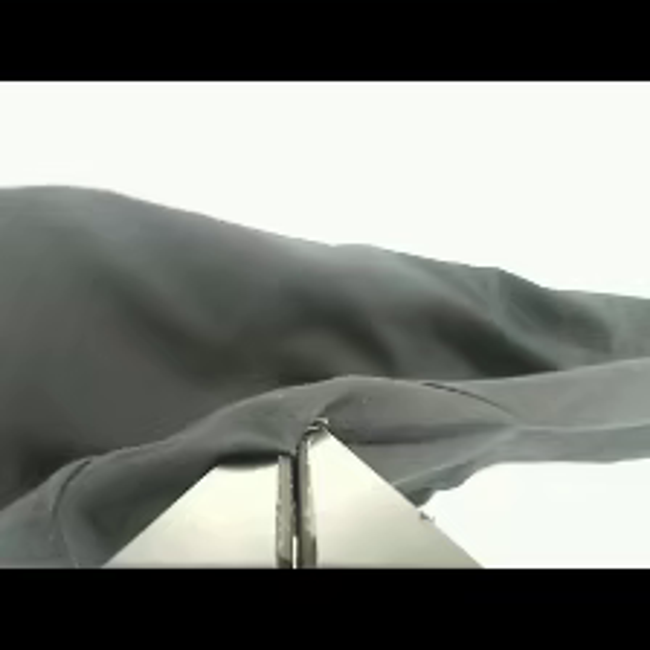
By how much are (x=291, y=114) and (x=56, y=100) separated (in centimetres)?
12.9

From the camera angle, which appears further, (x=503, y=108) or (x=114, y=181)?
(x=503, y=108)

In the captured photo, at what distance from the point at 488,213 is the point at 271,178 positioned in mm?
175

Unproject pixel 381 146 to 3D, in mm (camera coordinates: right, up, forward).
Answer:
(49, 117, 429)

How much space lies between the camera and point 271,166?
1.269 ft

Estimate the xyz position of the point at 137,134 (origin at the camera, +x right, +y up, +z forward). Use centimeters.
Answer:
(-8.1, 9.9, 34.2)

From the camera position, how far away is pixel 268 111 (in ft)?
1.25

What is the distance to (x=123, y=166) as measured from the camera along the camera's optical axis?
1.106 ft

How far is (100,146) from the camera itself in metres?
0.33

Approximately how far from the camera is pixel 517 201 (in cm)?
49.8

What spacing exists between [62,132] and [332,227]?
0.521 ft

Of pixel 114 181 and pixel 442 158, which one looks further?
pixel 442 158

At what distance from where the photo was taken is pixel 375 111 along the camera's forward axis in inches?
16.77

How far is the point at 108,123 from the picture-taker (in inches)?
13.16

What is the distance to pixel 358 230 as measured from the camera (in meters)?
0.42

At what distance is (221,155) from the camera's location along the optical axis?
369 mm

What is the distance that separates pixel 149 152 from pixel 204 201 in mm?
37

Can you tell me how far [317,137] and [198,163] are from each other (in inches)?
3.19

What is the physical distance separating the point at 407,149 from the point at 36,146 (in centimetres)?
22.8

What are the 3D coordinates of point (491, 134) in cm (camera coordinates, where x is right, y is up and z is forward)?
(13.3, 14.1, 48.8)
